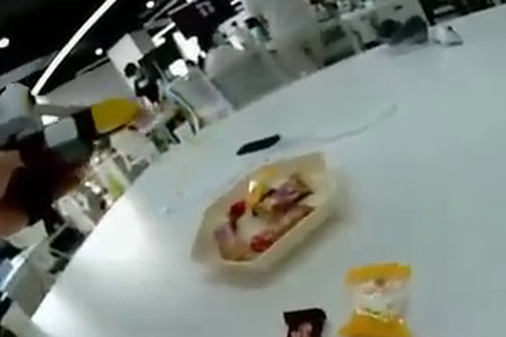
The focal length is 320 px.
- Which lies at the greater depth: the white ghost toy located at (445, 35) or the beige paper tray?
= white ghost toy
